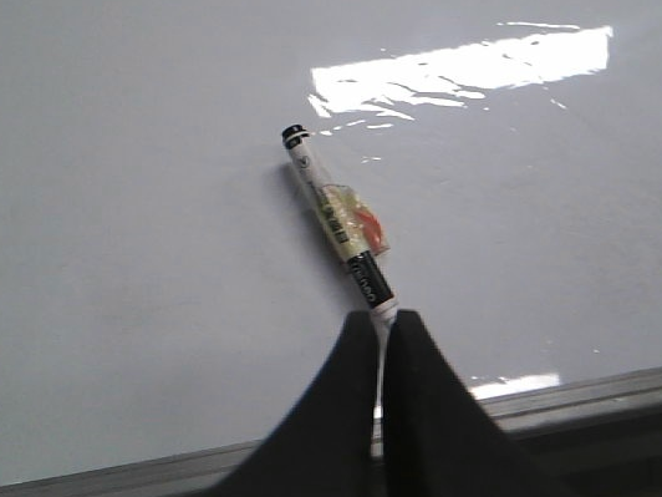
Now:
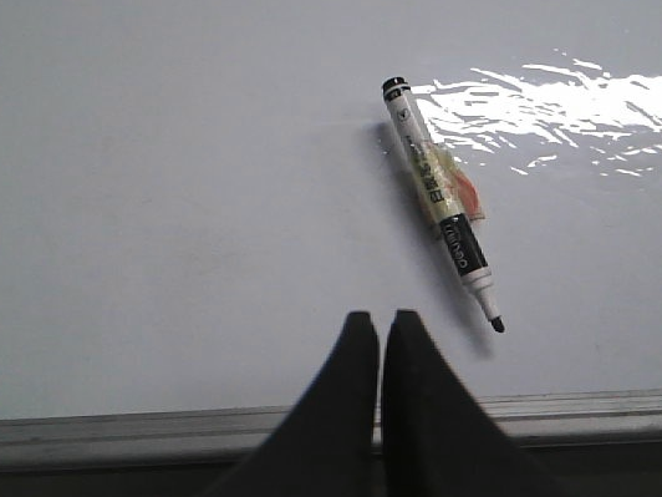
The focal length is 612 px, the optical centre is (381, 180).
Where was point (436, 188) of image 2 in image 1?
[340, 230]
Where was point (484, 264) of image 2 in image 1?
[391, 296]
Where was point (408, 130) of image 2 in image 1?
[310, 176]
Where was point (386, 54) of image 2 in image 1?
[285, 95]
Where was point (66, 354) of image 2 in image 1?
[0, 426]
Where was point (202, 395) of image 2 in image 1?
[137, 448]
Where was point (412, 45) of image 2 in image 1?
[310, 84]
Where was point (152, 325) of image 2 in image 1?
[81, 389]
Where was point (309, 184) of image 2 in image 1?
[222, 233]
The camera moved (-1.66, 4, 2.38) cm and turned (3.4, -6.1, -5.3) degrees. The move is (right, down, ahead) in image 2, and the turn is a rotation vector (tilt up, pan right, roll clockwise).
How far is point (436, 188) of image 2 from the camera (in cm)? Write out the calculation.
Same point in image 1: (340, 230)
Lens distortion: small
Corrected for the turn = (340, 230) rotated by (-3.4, 6.1, 5.3) degrees = (399, 266)
Disparity in y = 266 - 188 = 78 px
Pixels from centre = 266 - 180 = 86 px
Depth = (focal length * move down - pixels from centre * move ahead) / disparity = (612 * 4 - 86 * 2.38) / 78 = (2448 - 204.68) / 78 = 2243.32 / 78 = 28.8 cm
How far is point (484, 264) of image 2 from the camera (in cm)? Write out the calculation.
Same point in image 1: (391, 296)
Lens distortion: small
Corrected for the turn = (391, 296) rotated by (-3.4, 6.1, 5.3) degrees = (444, 338)
Disparity in y = 338 - 264 = 74 px
Pixels from centre = 338 - 180 = 158 px
Depth = (focal length * move down - pixels from centre * move ahead) / disparity = (612 * 4 - 158 * 2.38) / 74 = (2448 - 376.04) / 74 = 2071.96 / 74 = 28.0 cm
